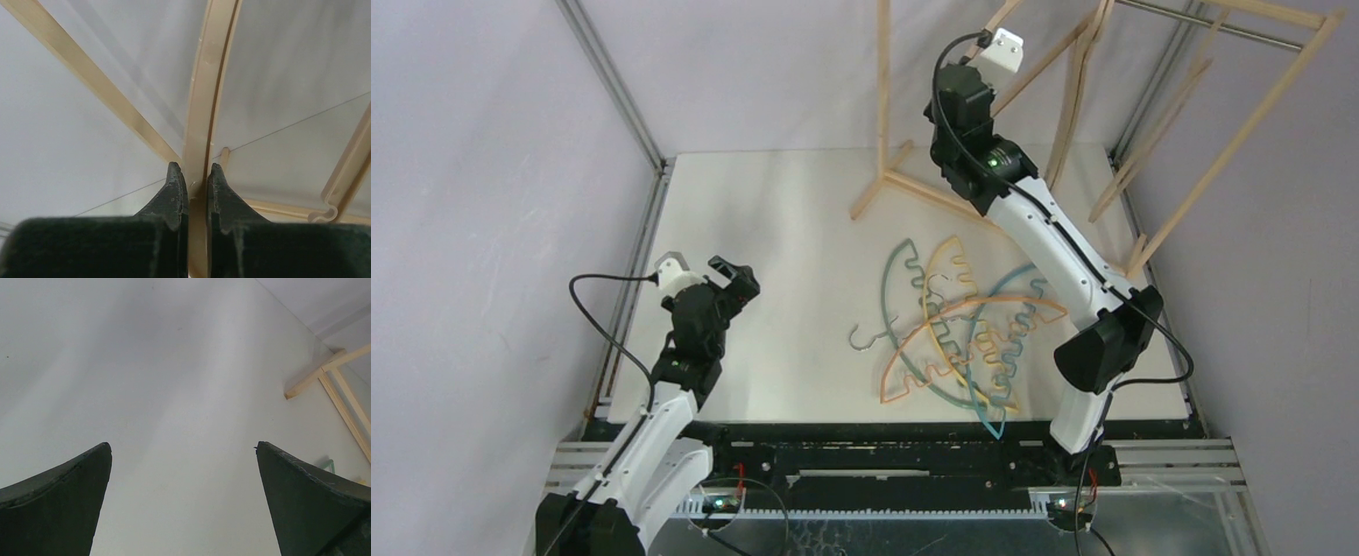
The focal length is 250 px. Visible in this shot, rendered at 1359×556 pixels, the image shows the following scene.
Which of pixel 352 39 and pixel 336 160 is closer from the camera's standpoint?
pixel 352 39

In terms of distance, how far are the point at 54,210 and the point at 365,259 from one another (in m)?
0.822

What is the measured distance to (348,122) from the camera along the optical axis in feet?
1.767

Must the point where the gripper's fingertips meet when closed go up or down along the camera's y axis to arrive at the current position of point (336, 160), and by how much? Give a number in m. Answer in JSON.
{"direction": "down", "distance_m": 0.028}

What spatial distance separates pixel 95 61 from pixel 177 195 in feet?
1.204

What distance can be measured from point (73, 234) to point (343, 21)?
522 millimetres

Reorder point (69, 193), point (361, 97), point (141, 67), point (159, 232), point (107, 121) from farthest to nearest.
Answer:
1. point (69, 193)
2. point (361, 97)
3. point (107, 121)
4. point (141, 67)
5. point (159, 232)

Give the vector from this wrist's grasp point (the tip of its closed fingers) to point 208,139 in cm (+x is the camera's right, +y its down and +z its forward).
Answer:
(0.1, -1.7, -3.9)

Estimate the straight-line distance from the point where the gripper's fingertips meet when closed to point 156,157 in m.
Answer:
0.474

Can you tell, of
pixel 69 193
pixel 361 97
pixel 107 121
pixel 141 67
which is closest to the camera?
pixel 141 67

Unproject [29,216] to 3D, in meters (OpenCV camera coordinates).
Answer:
(-0.438, 0.219, 0.730)

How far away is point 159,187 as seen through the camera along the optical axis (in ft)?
2.246

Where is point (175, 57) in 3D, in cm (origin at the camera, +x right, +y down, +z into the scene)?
(-1.5, -13.7, 41.9)

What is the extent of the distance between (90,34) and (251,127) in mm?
385

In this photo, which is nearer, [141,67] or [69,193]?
[141,67]

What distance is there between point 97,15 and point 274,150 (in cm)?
45.3

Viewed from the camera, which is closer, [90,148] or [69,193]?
[90,148]

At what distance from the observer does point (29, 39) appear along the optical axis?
36.4cm

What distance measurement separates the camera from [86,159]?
580 millimetres

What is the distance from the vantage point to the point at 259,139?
0.620 meters

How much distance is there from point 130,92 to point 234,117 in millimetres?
231

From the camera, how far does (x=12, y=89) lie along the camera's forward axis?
418mm

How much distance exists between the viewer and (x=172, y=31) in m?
0.385

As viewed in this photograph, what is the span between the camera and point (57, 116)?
47.5 centimetres

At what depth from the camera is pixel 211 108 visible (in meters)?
0.106

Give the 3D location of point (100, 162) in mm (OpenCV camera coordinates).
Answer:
(-198, 55, 597)

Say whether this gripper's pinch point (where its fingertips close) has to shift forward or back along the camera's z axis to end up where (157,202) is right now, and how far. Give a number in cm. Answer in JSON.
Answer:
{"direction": "back", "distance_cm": 6.0}
